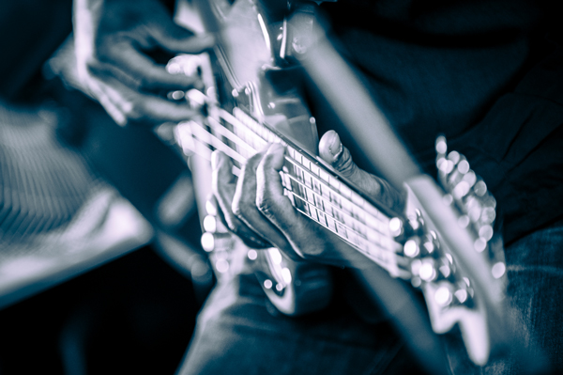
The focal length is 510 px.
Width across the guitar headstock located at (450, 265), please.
74 millimeters
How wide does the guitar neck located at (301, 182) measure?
42 millimeters
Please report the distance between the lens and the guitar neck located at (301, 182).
420 millimeters
